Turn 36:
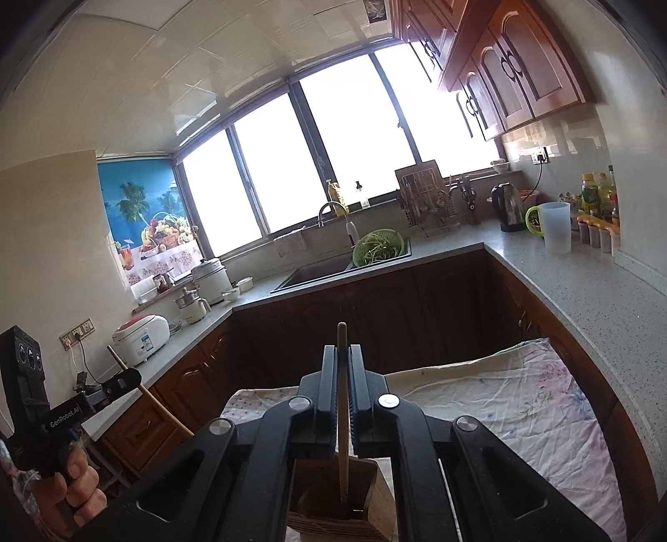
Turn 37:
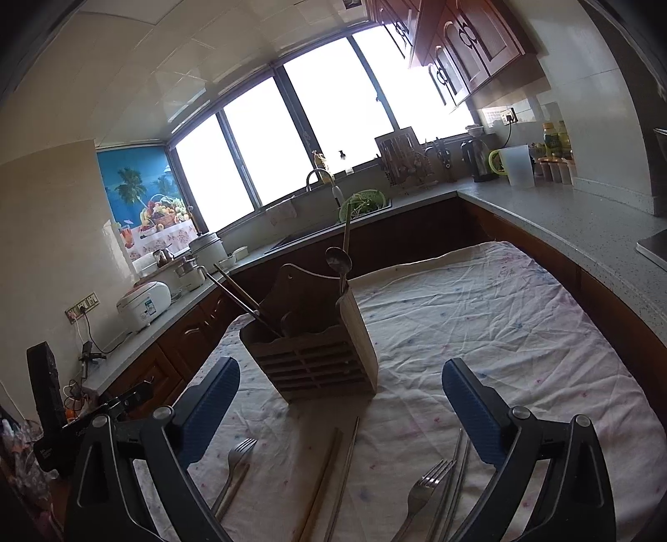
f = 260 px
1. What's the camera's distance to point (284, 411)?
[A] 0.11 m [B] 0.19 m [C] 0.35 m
C
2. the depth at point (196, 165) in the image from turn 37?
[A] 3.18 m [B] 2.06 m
B
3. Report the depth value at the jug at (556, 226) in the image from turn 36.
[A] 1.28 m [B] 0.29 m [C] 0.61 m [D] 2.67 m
C
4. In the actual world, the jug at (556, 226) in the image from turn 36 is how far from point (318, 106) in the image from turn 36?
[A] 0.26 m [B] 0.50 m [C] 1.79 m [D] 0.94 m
C
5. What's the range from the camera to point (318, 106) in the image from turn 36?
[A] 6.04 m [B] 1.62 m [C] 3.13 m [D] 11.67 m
B
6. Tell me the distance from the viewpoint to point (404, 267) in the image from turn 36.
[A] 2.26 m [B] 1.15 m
B
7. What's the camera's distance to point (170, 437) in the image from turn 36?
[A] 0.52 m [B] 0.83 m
B
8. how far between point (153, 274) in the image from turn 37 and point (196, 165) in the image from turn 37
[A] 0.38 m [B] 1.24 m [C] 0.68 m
B
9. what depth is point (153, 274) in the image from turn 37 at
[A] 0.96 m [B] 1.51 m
B
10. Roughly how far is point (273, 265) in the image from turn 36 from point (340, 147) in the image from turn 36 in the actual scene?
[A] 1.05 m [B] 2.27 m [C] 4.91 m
A
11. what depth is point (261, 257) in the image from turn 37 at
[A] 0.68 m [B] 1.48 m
B
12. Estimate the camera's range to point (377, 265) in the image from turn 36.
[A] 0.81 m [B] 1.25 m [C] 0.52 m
B
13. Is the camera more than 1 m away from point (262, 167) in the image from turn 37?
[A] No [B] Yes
B
